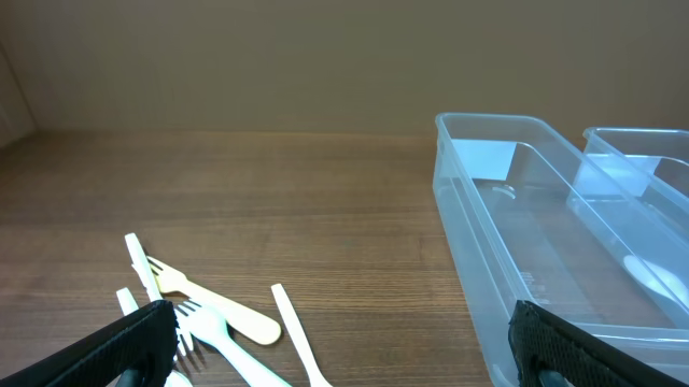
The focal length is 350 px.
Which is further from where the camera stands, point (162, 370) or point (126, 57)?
point (126, 57)

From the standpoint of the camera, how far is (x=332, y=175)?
1.622 feet

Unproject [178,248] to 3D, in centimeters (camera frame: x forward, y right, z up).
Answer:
(36.1, -17.3, -5.6)

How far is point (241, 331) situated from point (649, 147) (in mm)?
489

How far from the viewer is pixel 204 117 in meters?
0.606

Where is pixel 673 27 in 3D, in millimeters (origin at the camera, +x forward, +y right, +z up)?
(527, 498, 254)

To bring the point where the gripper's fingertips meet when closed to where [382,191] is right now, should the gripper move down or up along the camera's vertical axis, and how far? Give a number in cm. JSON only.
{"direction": "up", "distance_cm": 3.7}

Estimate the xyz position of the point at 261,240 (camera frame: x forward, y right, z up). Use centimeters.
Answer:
(37.5, -9.0, -4.9)

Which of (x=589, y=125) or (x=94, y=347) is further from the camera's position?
(x=589, y=125)

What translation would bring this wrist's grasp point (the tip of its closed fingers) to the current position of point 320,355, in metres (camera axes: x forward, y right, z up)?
(0.170, -0.018, -0.089)

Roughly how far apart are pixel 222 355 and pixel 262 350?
30mm

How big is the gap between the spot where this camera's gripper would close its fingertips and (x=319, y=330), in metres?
0.204

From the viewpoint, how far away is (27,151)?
541mm

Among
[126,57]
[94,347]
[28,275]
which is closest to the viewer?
[94,347]

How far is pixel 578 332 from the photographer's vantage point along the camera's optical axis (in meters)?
0.072

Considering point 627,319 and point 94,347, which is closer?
point 94,347

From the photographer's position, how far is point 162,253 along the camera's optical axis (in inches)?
13.96

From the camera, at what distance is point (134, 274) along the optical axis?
1.083 feet

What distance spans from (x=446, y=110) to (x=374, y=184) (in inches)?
8.81

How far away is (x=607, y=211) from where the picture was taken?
13.08 inches

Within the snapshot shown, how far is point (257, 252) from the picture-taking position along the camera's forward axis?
1.177ft

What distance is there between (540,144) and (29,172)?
26.83 inches

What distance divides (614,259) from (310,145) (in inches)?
16.78

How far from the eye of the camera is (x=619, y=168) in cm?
35.7

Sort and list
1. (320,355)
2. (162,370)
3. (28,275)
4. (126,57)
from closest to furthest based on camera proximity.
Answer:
(162,370) → (320,355) → (28,275) → (126,57)

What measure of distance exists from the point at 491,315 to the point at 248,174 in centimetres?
36.0

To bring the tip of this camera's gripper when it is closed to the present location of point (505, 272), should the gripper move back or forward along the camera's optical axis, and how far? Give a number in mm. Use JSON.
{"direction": "forward", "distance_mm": 113}
